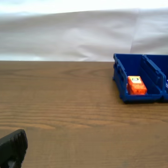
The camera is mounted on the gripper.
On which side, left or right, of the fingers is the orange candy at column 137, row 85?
right
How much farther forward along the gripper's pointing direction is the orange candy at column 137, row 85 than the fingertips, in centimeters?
29.1
